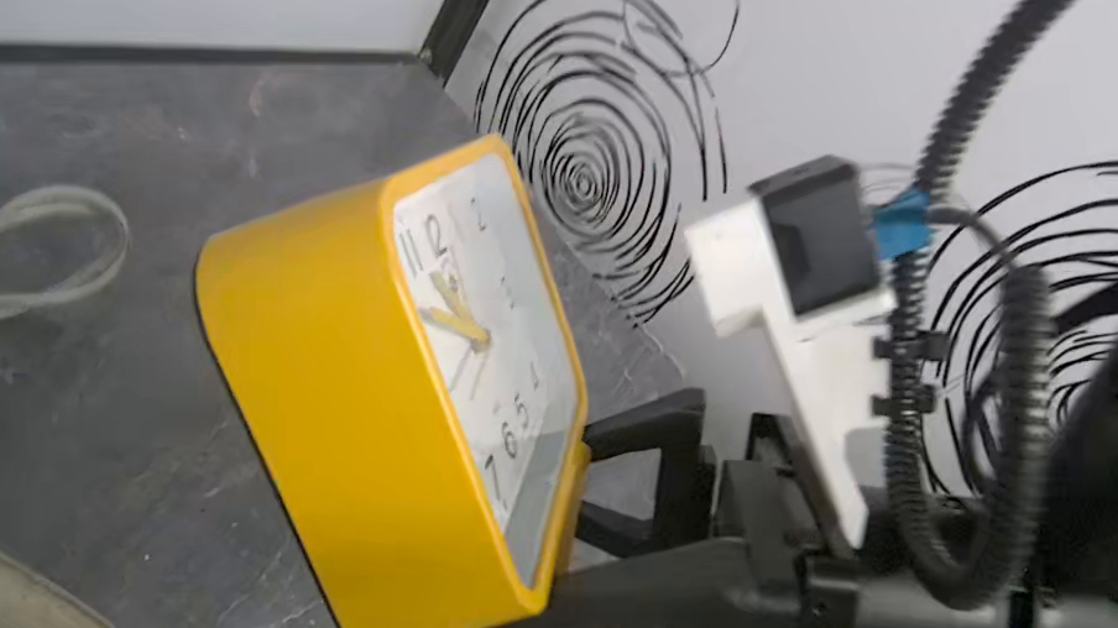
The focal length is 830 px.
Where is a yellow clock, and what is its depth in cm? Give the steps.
Location: (375, 301)
Edge pixels: (339, 192), (498, 622)
Size in pixels = √((498 − 339)² + (622 − 192)²) = 458 px
True size ≈ 9.6 cm
Distance = focal length × true size / size in pixels = 830 × 9.6 / 458 = 17.4 cm
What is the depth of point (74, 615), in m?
0.215
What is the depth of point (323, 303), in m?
0.165
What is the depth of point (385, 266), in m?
0.163
